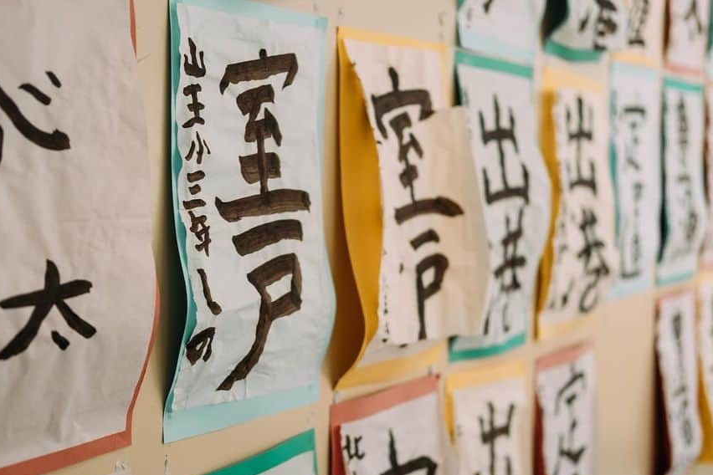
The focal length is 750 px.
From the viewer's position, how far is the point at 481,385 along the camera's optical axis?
123 cm

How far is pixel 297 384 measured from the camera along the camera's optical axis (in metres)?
0.90

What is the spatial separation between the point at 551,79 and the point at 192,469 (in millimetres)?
932

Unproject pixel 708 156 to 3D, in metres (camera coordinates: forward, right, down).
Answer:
(1.95, 0.89, -0.21)

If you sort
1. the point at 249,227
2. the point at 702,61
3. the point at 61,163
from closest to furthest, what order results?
1. the point at 61,163
2. the point at 249,227
3. the point at 702,61

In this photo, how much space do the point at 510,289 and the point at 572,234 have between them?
0.24 meters

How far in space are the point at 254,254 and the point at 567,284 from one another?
2.52 feet

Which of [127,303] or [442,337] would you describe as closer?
[127,303]

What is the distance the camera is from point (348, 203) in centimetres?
94

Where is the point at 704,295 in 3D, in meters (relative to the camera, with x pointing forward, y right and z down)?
(2.04, 0.93, 0.16)

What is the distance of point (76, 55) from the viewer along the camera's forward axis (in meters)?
0.65

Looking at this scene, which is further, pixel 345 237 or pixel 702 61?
pixel 702 61

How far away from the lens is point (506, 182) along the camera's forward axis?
3.85 feet

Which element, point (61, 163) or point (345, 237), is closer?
point (61, 163)

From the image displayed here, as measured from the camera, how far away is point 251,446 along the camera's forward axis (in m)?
0.87

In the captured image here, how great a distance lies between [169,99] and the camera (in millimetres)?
747

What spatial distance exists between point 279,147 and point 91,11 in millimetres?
250

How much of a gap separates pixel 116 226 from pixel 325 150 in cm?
32

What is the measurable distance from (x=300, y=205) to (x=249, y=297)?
0.13 m

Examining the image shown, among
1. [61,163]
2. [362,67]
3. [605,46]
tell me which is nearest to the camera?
[61,163]

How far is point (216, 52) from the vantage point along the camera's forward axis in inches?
30.4

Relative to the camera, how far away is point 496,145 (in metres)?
1.17

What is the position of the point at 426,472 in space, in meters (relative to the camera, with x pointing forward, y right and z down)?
(1.08, 0.10, 0.34)
